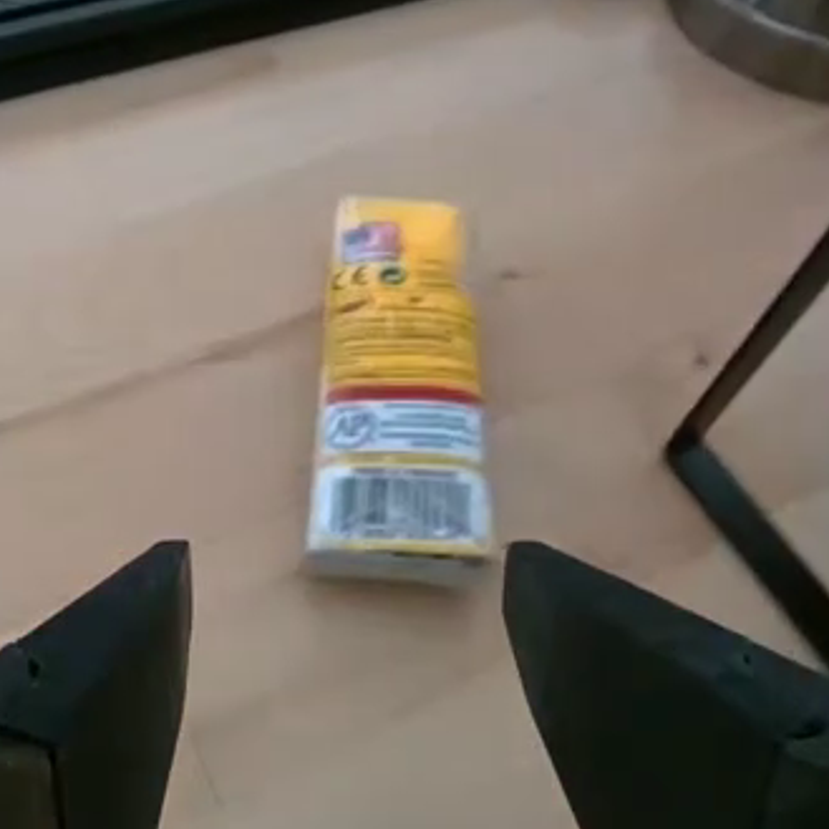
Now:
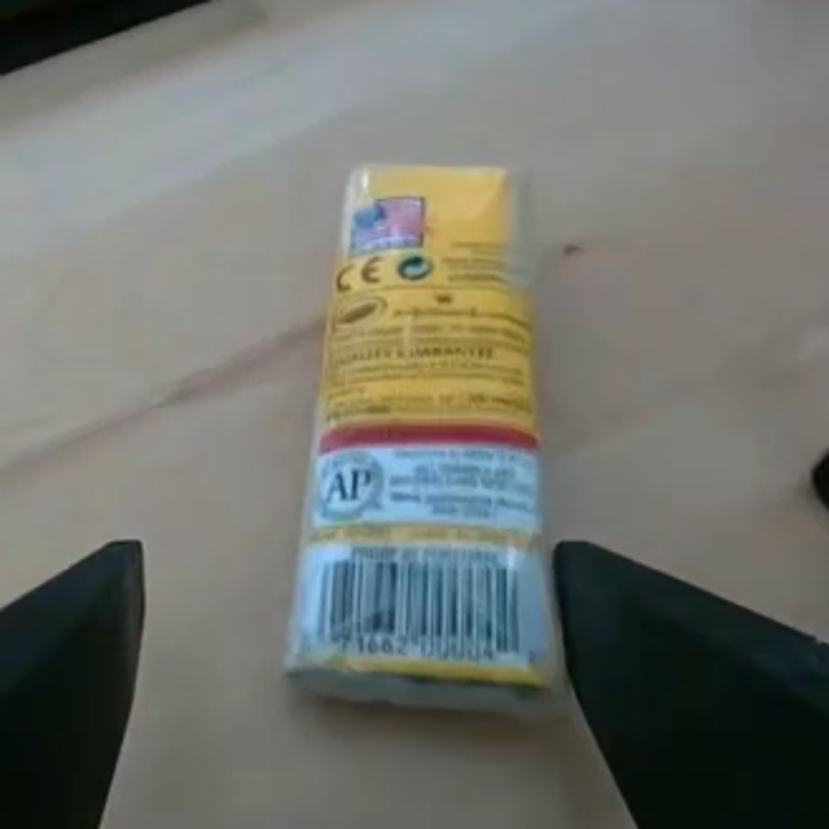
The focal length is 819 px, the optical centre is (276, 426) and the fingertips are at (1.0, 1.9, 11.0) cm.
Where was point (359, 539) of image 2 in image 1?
[358, 462]
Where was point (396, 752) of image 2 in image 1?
[380, 613]
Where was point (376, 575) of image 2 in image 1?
[372, 487]
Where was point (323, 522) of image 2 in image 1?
[331, 451]
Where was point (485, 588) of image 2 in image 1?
[447, 495]
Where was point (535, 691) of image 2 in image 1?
[480, 562]
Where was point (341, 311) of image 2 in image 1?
[338, 304]
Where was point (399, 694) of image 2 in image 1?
[384, 568]
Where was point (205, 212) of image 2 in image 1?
[224, 220]
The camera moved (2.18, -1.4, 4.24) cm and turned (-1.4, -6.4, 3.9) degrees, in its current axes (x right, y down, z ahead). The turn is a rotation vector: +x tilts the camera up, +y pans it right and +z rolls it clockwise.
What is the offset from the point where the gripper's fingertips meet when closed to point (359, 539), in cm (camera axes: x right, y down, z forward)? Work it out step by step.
In image 1: (358, 462)
Lens distortion: small
With the camera's turn undone = (358, 462) rotated by (1.4, 6.4, -3.9) degrees = (453, 434)
Parallax in y = 434 - 539 = -105 px
Pixels from centre = 434 - 426 = 8 px
Depth = (focal length * move down - pixels from centre * move ahead) / parallax = (819 * (-1.4) - 8 * 4.24) / (-105) = (-1146.6 - 33.92) / (-105) = -1180.52 / (-105) = 11.2 cm
Right of the camera = (x - centre x) * depth / focal length = (359 - 276) * 11.2 / 819 = 1.1 cm
Down from the camera = (y - centre y) * depth / focal length = (539 - 426) * 11.2 / 819 = 1.5 cm
Offset = (right, down, depth) - fingertips = (1.1, 1.5, 11.2) - (1.0, 1.9, 11.0) = (0.1, -0.4, 0.2) cm
If I closed now, would that point be between the fingertips? yes
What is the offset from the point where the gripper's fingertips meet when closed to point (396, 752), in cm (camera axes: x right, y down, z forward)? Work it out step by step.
In image 1: (380, 613)
Lens distortion: small
With the camera's turn undone = (380, 613) rotated by (1.4, 6.4, -3.9) degrees = (486, 585)
Parallax in y = 585 - 752 = -167 px
Pixels from centre = 585 - 426 = 159 px
Depth = (focal length * move down - pixels from centre * move ahead) / parallax = (819 * (-1.4) - 159 * 4.24) / (-167) = (-1146.6 - 674.16) / (-167) = -1820.76 / (-167) = 10.9 cm
Right of the camera = (x - centre x) * depth / focal length = (396 - 276) * 10.9 / 819 = 1.6 cm
Down from the camera = (y - centre y) * depth / focal length = (752 - 426) * 10.9 / 819 = 4.3 cm
Offset = (right, down, depth) - fingertips = (1.6, 4.3, 10.9) - (1.0, 1.9, 11.0) = (0.6, 2.4, -0.1) cm
If I closed now, would that point be between the fingertips? no
